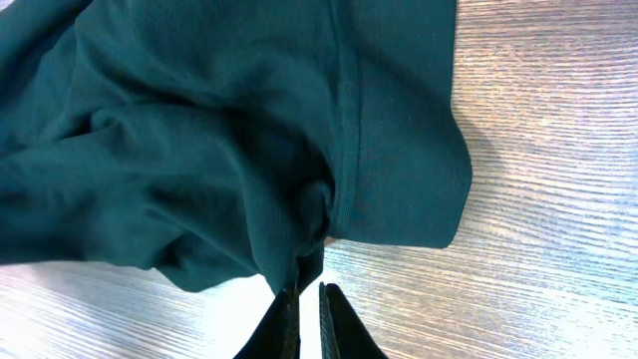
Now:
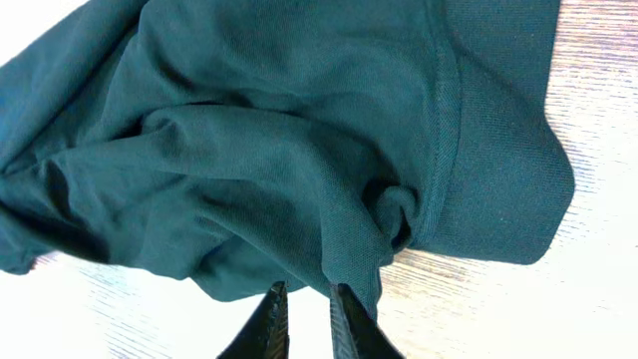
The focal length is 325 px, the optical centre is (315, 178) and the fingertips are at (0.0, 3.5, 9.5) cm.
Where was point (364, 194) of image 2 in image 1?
[286, 187]
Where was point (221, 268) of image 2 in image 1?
[186, 259]
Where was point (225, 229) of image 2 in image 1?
[175, 222]
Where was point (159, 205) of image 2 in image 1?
[117, 201]
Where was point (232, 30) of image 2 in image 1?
[156, 41]
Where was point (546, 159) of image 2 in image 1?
[445, 150]
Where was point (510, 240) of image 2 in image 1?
[421, 227]
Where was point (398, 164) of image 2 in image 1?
[315, 158]
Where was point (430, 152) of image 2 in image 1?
[336, 147]
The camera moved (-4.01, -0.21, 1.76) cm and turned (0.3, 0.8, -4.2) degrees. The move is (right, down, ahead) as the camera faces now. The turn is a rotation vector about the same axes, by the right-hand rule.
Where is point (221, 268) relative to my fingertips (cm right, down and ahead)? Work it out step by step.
In image 1: (186, 259)
Lens distortion: small
Without the rotation = (186, 259) rotated by (-0.3, -0.8, 4.2) degrees = (175, 251)
Disparity in x = 175 - 221 = -46 px
Pixels from centre = 175 - 315 = -140 px
Depth = (focal length × move right - pixels from centre × move ahead) / disparity = (325 × (-4.01) - (-140) × 1.76) / (-46) = (-1303.25 - (-246.4)) / (-46) = -1056.85 / (-46) = 23.0 cm
Right of the camera = (x - centre x) × depth / focal length = (221 - 315) × 23.0 / 325 = -6.7 cm
Down from the camera = (y - centre y) × depth / focal length = (268 - 178) × 23.0 / 325 = 6.4 cm
Offset = (right, down, depth) - fingertips = (-6.7, 6.4, 23.0) - (0.0, 3.5, 9.5) = (-6.7, 2.9, 13.5) cm
Between the fingers? no
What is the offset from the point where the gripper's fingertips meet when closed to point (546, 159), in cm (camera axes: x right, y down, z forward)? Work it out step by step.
In image 1: (445, 150)
Lens distortion: small
Without the rotation = (445, 150) rotated by (-0.3, -0.8, 4.2) degrees = (441, 161)
Disparity in x = 441 - 546 = -105 px
Pixels from centre = 441 - 315 = 126 px
Depth = (focal length × move right - pixels from centre × move ahead) / disparity = (325 × (-4.01) - 126 × 1.76) / (-105) = (-1303.25 - 221.76) / (-105) = -1525.01 / (-105) = 14.5 cm
Right of the camera = (x - centre x) × depth / focal length = (546 - 315) × 14.5 / 325 = 10.3 cm
Down from the camera = (y - centre y) × depth / focal length = (159 - 178) × 14.5 / 325 = -0.8 cm
Offset = (right, down, depth) - fingertips = (10.3, -0.8, 14.5) - (0.0, 3.5, 9.5) = (10.3, -4.3, 5.0) cm
Between the fingers? no
